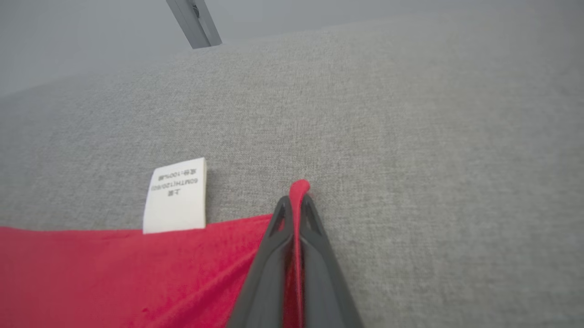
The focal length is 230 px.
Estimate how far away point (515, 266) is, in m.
0.066
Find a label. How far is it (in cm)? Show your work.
Position in the image: (176, 195)
Edges: (174, 163), (174, 230)
Apparent size = 230 - 163 = 67 px
Physical size ~ 3.0 cm
Distance = focal length * physical size / apparent size = 230 * 3.0 / 67 = 10.3 cm
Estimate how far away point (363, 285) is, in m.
0.070
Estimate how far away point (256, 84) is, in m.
0.142
